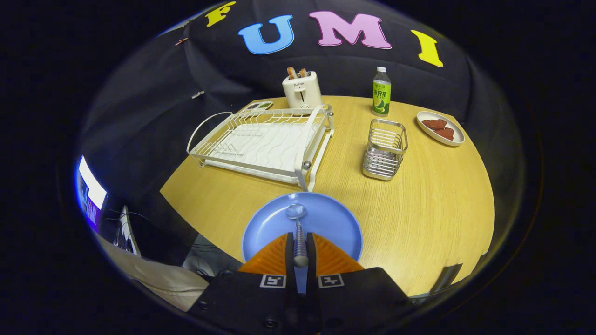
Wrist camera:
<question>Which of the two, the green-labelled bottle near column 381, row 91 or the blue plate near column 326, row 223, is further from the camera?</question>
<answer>The green-labelled bottle, by depth.</answer>
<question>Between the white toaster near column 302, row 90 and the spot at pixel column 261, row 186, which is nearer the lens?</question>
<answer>the spot at pixel column 261, row 186</answer>
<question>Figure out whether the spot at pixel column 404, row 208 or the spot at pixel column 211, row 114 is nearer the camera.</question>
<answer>The spot at pixel column 404, row 208.</answer>
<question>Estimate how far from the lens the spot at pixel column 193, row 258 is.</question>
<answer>The camera is 0.897 metres from the spot at pixel column 193, row 258.</answer>
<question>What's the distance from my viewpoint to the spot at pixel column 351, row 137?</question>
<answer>Approximately 0.400 metres.</answer>
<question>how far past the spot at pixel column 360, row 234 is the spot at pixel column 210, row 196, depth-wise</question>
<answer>Estimated 0.156 metres.</answer>
